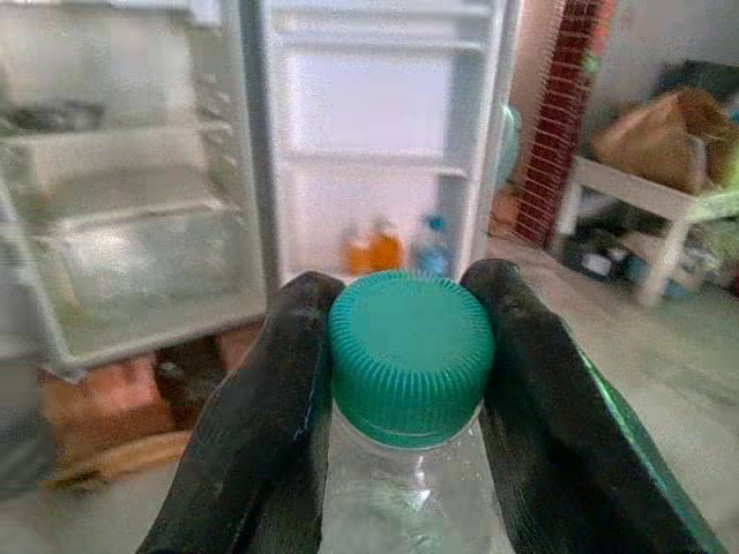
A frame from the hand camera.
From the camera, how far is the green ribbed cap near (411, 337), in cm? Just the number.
8.1

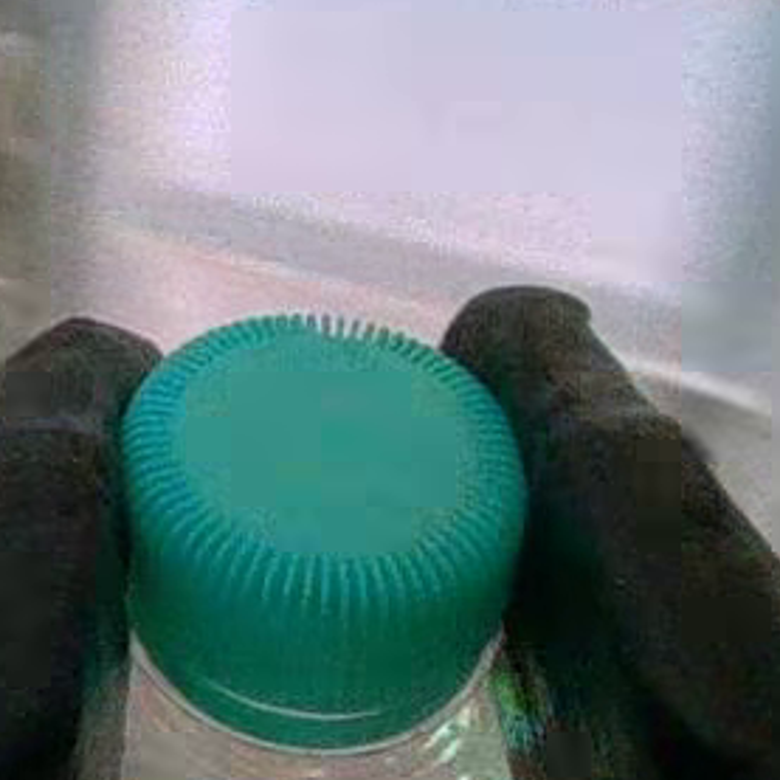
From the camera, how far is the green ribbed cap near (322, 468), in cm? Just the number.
7.9

